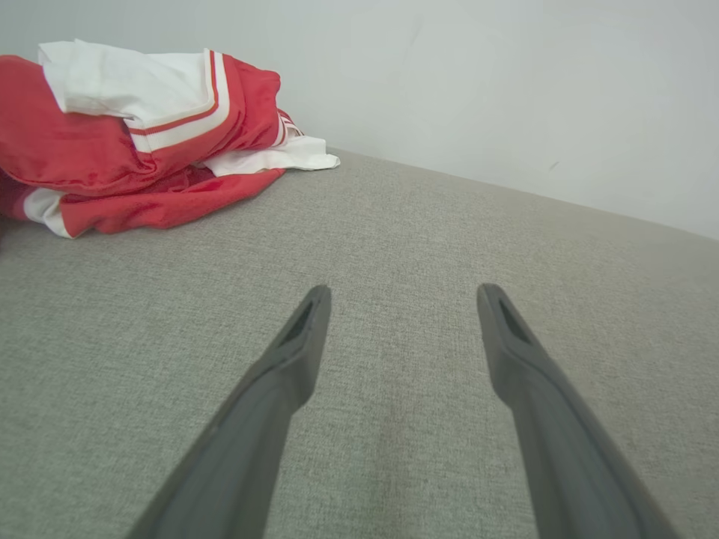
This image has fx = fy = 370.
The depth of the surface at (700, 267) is 33.6 centimeters.
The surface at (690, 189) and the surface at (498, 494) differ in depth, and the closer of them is the surface at (498, 494).
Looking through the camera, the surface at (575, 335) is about 22.9 centimeters away.
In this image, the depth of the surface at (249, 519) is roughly 6.2 centimeters.
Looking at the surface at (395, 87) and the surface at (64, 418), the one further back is the surface at (395, 87).
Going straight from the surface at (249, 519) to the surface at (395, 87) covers 60.1 centimeters.
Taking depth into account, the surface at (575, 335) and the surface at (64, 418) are 28.5 centimeters apart.
